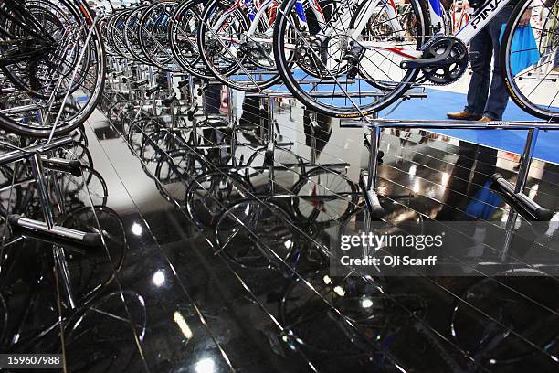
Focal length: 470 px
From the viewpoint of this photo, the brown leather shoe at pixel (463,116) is 367.6 cm away.
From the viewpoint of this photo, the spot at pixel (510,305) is 178.0 cm away.
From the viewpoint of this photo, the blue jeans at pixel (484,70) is 342.8 cm away.
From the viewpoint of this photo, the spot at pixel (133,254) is 206.2 cm away.
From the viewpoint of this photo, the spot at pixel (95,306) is 180.1 cm away.
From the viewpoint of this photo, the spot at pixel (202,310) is 178.4 cm away.
